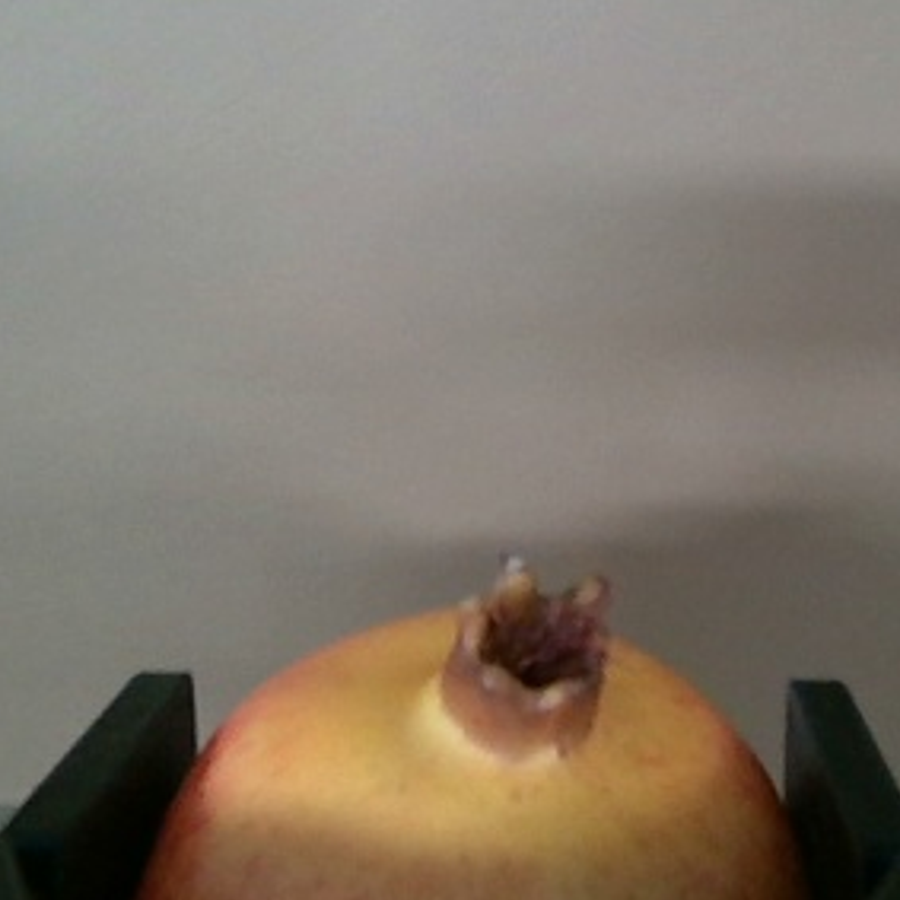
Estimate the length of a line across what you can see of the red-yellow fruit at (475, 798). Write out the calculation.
True size ≈ 6.1 cm
Opposite edges: (179, 798), (777, 798)
Size in the image = 777 - 179 = 598 px
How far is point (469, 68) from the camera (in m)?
0.212
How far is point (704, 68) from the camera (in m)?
0.206
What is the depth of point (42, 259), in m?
0.228
